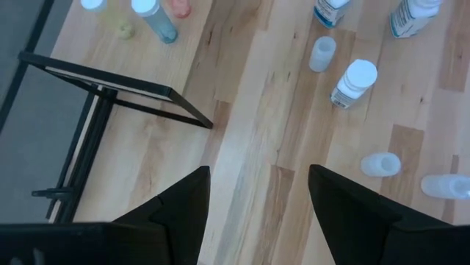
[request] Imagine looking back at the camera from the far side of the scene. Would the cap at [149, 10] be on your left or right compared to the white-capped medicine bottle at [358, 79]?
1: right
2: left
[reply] 1
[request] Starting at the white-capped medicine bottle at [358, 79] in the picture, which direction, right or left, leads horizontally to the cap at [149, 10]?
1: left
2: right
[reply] 1
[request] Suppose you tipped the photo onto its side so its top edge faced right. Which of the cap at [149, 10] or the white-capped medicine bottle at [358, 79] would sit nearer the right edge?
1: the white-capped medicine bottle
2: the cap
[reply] 2
